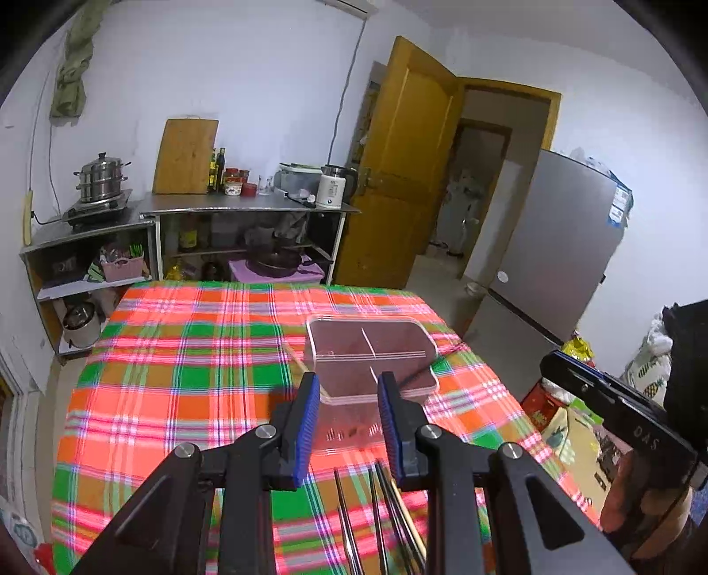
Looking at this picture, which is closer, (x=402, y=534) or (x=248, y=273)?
(x=402, y=534)

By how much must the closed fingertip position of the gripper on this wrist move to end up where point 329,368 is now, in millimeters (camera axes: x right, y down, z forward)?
(-22, 28, 153)

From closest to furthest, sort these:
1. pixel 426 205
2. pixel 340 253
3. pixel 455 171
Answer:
1. pixel 340 253
2. pixel 426 205
3. pixel 455 171

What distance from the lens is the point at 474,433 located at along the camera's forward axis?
369mm

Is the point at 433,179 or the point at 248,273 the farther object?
the point at 433,179

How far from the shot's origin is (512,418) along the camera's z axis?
0.401m

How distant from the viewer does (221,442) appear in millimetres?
272

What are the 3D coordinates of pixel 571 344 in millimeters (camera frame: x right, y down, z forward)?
(1157, 186, 1072)

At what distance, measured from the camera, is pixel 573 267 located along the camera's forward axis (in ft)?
2.849

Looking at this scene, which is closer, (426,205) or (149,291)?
(149,291)

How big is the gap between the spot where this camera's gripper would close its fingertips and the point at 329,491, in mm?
219

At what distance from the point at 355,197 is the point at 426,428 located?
65.31 inches

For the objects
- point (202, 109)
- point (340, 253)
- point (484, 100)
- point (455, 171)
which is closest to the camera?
point (202, 109)

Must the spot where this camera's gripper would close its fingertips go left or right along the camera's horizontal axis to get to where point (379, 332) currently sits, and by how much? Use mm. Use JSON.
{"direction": "right", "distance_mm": 36}

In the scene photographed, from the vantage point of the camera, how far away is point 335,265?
179.5cm

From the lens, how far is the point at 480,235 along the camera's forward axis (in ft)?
9.344

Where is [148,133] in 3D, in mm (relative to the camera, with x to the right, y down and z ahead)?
(-1087, -948, 919)

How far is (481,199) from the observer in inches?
136.50

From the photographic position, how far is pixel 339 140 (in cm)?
163.2

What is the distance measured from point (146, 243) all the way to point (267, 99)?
1.073m

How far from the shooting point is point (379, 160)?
59.74 inches

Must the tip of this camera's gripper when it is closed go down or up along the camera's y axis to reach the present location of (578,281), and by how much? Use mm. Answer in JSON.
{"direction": "up", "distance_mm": 154}

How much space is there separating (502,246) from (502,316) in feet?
6.224

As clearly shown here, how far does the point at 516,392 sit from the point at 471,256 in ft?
7.281

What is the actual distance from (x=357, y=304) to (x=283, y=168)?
119.7 cm

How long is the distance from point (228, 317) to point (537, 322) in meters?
1.230

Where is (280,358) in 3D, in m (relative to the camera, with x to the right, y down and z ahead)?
(-0.110, 0.077, 0.410)
